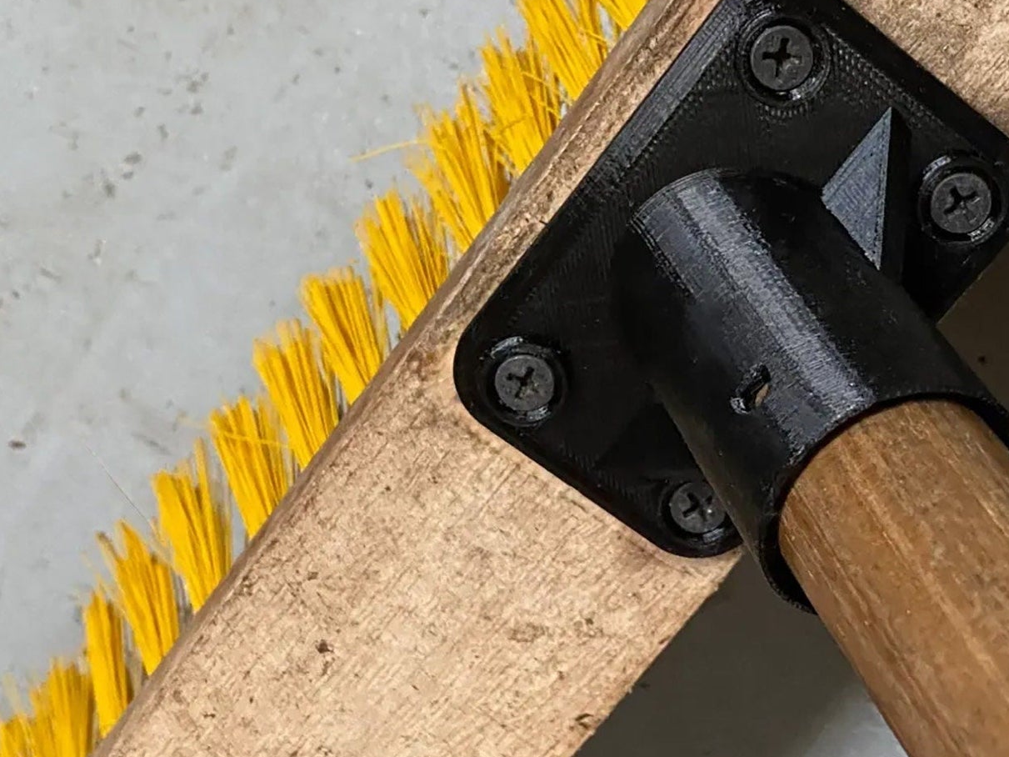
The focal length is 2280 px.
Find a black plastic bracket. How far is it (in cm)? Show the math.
Pixel: (762, 245)
Edges: (567, 478), (923, 70)
Size in the image = √((923 − 567)² + (478 − 70)²) = 541 px
Physical size ≈ 7.2 cm
Depth = focal length × physical size ÷ size in the image = 2280 × 7.2 ÷ 541 = 30.3 cm
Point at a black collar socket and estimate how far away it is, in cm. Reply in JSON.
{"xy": [772, 339], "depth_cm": 28.2}
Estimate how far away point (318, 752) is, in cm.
32.4
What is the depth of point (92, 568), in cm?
41.3
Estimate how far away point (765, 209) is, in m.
0.297
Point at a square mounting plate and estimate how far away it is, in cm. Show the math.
Pixel: (694, 138)
Edges: (509, 440), (899, 50)
Size in the image = √((899 − 509)² + (440 − 50)²) = 552 px
Physical size ≈ 7.4 cm
Depth = focal length × physical size ÷ size in the image = 2280 × 7.4 ÷ 552 = 30.6 cm
